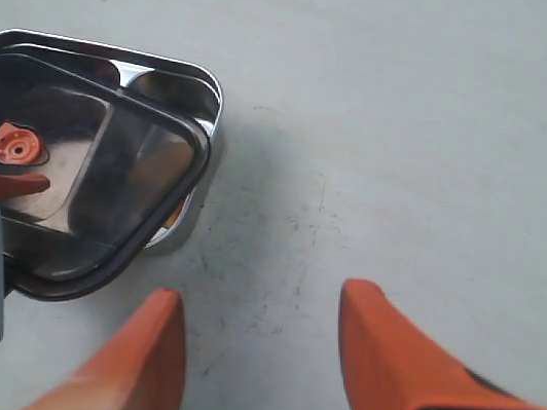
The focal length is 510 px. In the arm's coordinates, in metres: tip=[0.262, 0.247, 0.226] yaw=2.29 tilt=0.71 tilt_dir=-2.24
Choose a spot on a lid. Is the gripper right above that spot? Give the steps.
Lid: at (107, 189)
Going straight down, the gripper lands at: (306, 354)
Error right in the picture ~ -0.124 m
Error up in the picture ~ 0.099 m
Picture right, in the arm's axes = (cos(yaw), sin(yaw)) = (cos(2.29), sin(2.29)) = (-0.659, 0.752)
Picture up, in the arm's axes = (-sin(yaw), cos(yaw)) = (-0.752, -0.659)
Move = error right * picture right + error up * picture up = -0.124 * (-0.659, 0.752) + 0.099 * (-0.752, -0.659) = (0.007, -0.158) m
Goal = tip + move = (0.262, 0.247) + (0.007, -0.158) = (0.269, 0.089) m
Distance to move = sqrt(0.007**2 + (-0.158)**2) = 0.158 m
Lined up (within 0.02 m)? 0.158 >= 0.02, so no
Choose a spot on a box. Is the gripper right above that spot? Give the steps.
Box: at (173, 70)
Going straight down, the gripper lands at: (306, 354)
Error right in the picture ~ -0.092 m
Error up in the picture ~ 0.198 m
Picture right, in the arm's axes = (cos(yaw), sin(yaw)) = (cos(2.29), sin(2.29)) = (-0.659, 0.752)
Picture up, in the arm's axes = (-sin(yaw), cos(yaw)) = (-0.752, -0.659)
Move = error right * picture right + error up * picture up = -0.092 * (-0.659, 0.752) + 0.198 * (-0.752, -0.659) = (-0.088, -0.200) m
Goal = tip + move = (0.262, 0.247) + (-0.088, -0.200) = (0.174, 0.047) m
Distance to move = sqrt((-0.088)**2 + (-0.200)**2) = 0.219 m
Lined up (within 0.02 m)? 0.219 >= 0.02, so no
